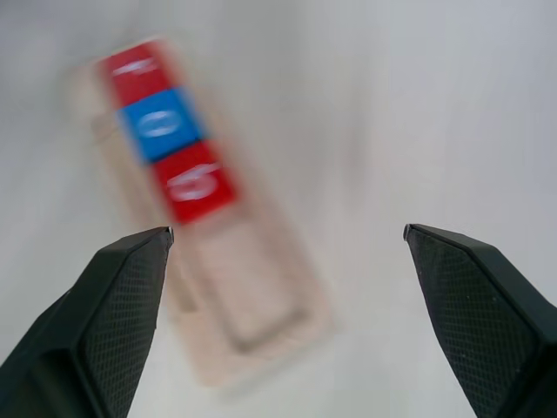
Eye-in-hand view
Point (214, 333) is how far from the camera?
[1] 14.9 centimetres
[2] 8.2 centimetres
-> 1
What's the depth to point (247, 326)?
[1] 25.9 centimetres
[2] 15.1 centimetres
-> 2
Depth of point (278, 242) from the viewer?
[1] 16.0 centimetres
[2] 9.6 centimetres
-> 1
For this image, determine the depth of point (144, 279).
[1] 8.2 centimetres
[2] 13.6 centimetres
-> 1
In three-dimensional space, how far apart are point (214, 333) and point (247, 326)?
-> 1.5 centimetres
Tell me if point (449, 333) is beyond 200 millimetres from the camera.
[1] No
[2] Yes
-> 1
